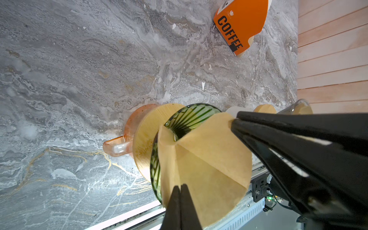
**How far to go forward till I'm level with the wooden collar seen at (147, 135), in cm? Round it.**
6 centimeters ahead.

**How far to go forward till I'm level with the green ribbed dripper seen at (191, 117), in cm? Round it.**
5 centimeters ahead.

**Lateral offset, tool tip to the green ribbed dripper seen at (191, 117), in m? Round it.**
Around 0.01 meters right.

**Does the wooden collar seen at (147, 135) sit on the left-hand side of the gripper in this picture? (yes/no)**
Yes

